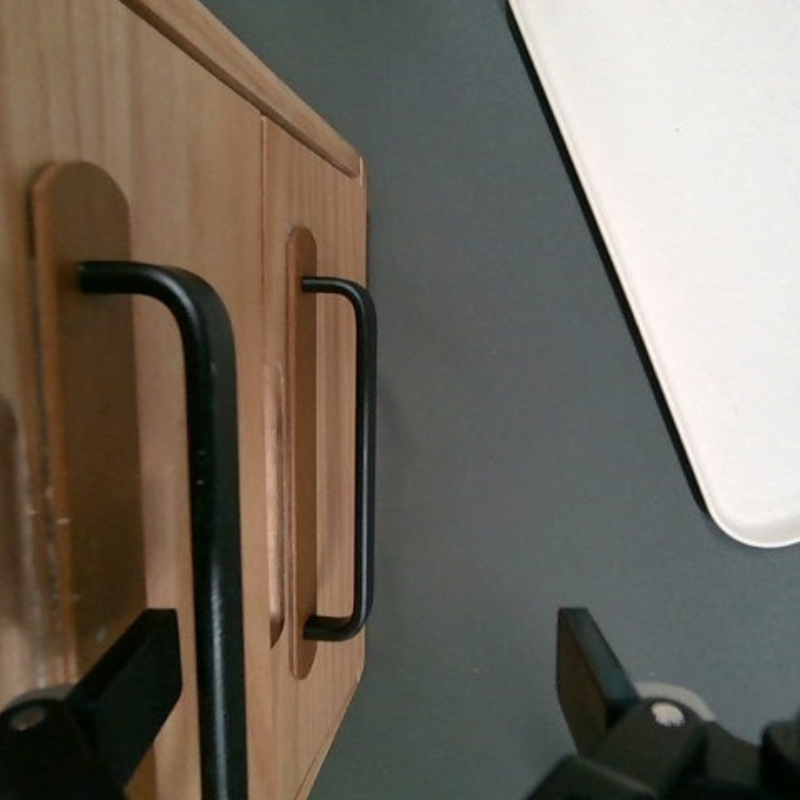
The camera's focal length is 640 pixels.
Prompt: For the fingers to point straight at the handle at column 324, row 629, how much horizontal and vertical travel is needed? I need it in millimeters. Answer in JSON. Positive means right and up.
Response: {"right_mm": -28, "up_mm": -74}

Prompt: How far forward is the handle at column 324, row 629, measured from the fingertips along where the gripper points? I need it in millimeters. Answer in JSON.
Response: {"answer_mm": 141}

